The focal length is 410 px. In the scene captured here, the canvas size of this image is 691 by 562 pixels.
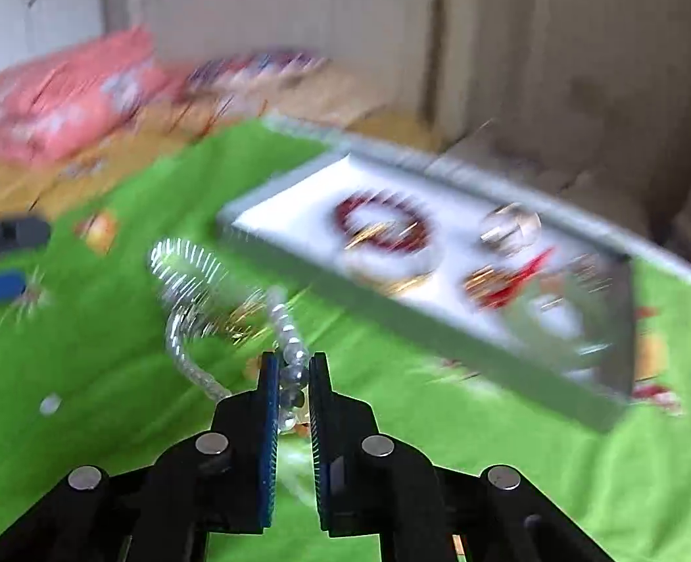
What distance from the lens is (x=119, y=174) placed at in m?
0.728

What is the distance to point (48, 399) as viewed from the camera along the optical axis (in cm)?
17.2

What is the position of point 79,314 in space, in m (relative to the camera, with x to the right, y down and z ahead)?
(-0.172, 0.024, 0.222)

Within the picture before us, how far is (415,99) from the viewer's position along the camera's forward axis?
3.389ft

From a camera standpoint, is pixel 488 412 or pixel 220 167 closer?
pixel 488 412

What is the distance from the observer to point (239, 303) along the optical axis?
245mm

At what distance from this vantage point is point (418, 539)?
0.050 meters

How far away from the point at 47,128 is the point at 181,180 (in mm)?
716

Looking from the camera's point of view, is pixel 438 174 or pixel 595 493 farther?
pixel 438 174

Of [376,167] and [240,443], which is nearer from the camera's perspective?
[240,443]

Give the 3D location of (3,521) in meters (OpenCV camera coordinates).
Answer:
(-0.153, 0.117, 0.112)

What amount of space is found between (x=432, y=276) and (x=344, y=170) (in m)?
0.156

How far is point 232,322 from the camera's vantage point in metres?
0.232

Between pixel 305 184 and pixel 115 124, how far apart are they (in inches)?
35.94

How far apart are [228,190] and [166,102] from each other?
2.822ft

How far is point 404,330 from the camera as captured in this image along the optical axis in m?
0.230

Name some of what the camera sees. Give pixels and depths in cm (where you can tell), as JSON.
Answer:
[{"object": "tray", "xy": [420, 320], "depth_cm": 21.9}, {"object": "pearl necklace", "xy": [183, 274]}]

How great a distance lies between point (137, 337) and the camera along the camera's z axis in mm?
215
